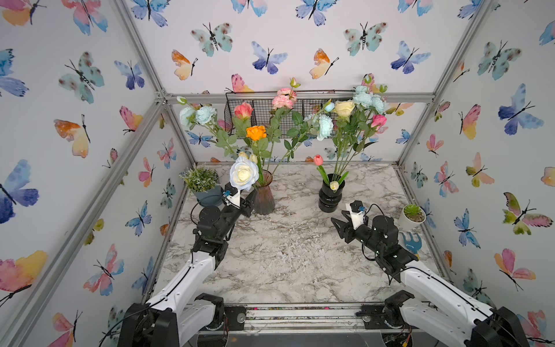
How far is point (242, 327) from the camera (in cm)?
73.1
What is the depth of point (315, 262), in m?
0.884
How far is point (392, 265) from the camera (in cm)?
59.3
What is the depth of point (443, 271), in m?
0.875
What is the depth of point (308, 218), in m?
1.007
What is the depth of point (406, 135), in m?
1.131
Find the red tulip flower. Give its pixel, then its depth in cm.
(318, 160), 82.3 cm
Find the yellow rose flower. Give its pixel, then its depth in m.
(343, 108), 0.785 m
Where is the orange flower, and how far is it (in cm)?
(256, 132), 81.4 cm
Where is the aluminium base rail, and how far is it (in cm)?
(265, 318), 76.6 cm
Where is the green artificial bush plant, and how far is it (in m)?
(200, 179), 0.935 m
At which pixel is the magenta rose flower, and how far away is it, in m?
(379, 120), 0.782 m
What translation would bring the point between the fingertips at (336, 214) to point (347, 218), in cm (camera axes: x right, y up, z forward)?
4.2, -1.2, -0.5
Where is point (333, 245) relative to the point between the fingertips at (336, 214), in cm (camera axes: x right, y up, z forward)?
1.5, -14.9, 12.0
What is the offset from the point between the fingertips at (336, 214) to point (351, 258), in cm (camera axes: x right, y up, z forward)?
8.1, -19.0, 8.7
